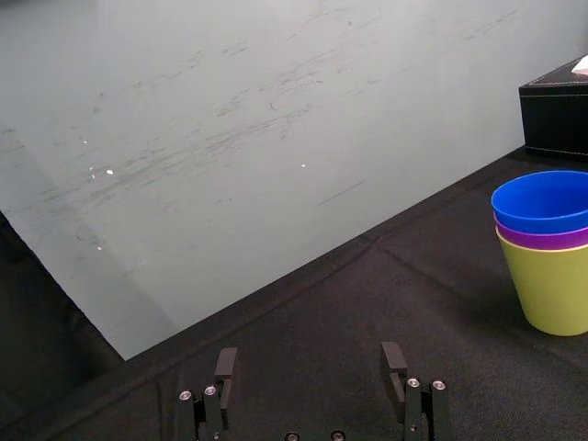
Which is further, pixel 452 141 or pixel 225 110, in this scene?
pixel 452 141

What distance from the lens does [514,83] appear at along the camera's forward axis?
0.84 meters

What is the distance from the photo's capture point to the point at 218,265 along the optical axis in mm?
711

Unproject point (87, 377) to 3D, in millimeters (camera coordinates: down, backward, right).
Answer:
(259, -596, -346)

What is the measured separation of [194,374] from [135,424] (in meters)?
0.08

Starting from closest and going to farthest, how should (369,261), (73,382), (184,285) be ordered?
(369,261), (73,382), (184,285)

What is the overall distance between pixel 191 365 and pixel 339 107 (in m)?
0.52

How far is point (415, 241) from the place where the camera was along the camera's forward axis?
0.47 metres

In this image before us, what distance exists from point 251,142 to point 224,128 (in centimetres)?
5.4

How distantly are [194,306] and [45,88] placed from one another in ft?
1.46

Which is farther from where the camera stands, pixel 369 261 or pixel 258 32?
pixel 258 32

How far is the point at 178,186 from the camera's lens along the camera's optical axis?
64.2 centimetres

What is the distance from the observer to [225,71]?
61.5cm

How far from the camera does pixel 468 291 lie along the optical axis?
347 millimetres

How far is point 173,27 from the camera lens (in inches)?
22.54

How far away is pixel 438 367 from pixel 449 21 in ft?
2.33

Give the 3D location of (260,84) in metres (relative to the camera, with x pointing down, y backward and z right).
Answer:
(-0.239, -0.640, -0.065)

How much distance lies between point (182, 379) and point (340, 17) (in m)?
0.64

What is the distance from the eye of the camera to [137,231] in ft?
2.10

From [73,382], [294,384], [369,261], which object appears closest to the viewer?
[294,384]

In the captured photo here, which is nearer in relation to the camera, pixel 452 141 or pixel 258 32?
pixel 258 32

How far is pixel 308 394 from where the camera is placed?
32.7 cm

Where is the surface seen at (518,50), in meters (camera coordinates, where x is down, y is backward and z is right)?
(-0.382, -0.811, 0.497)
